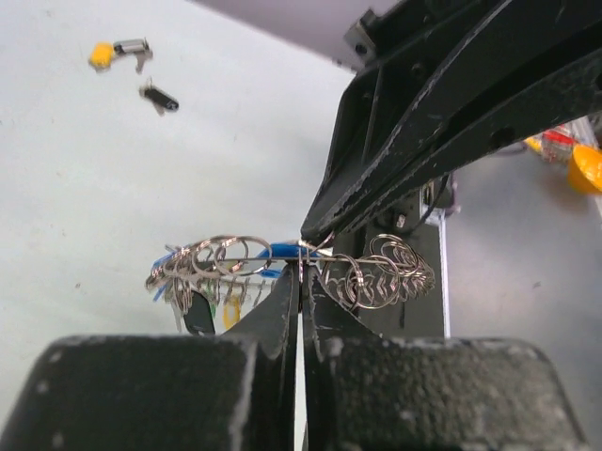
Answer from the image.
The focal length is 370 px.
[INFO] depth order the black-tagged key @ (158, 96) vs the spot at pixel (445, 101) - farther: the black-tagged key @ (158, 96)
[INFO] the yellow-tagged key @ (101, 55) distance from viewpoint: 500 millimetres
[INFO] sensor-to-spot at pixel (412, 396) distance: 31 millimetres
